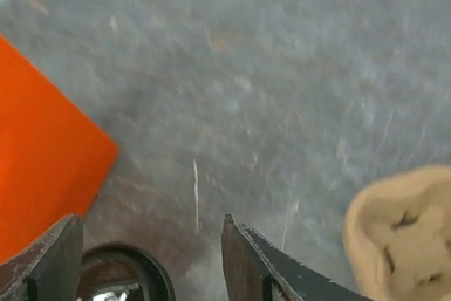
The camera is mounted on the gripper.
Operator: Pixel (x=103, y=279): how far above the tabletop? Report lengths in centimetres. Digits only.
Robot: 10.4
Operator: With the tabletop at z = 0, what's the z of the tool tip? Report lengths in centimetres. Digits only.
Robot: 26.9
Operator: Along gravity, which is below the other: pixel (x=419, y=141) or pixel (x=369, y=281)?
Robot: pixel (x=419, y=141)
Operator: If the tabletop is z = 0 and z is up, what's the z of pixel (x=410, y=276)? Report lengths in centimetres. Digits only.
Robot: 2.0
